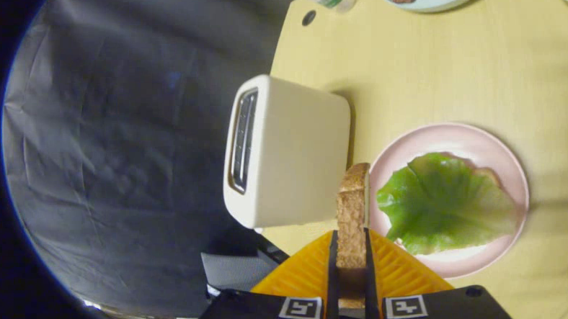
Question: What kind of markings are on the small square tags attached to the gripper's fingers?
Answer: black and white block patterns

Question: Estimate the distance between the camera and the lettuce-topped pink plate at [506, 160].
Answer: 0.157m

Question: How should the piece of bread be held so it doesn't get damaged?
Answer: Grip it gently so that it doesn't get squashed or torn.

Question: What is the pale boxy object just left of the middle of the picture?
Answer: a toaster

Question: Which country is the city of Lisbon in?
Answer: Lisbon is in Portugal.

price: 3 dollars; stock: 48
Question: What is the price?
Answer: 3 dollars

